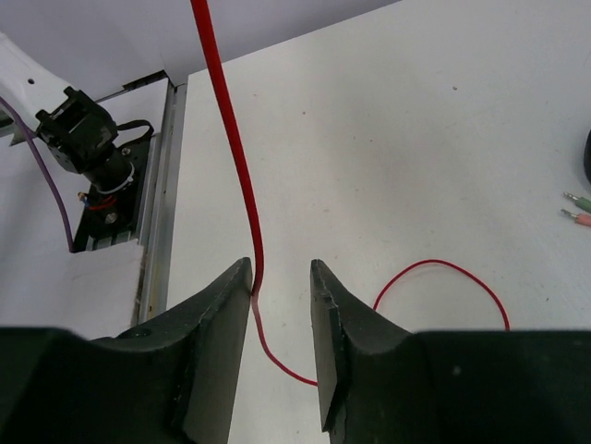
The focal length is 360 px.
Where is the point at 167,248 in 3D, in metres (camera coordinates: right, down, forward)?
(-0.168, 0.027, 0.472)

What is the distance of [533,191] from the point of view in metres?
0.37

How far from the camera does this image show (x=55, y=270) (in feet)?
1.64

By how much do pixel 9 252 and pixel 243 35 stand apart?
22.41 inches

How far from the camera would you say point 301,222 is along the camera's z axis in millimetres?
431

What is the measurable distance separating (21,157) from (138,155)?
0.33 metres

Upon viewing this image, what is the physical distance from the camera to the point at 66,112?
0.45 meters

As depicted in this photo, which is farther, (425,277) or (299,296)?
(299,296)

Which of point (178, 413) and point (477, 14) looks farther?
point (477, 14)

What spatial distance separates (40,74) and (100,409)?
53.3cm

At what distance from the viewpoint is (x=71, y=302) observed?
45.4 centimetres

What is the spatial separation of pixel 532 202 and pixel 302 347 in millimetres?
273

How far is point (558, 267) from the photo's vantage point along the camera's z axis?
320 millimetres

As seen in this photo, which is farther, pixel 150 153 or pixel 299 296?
pixel 150 153

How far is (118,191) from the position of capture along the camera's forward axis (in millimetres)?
542

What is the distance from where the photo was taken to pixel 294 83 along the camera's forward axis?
613 millimetres

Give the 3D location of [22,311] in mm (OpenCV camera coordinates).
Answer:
(-359, 110, 469)

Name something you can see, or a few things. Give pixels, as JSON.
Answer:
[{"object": "thin red cable", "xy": [233, 140]}]
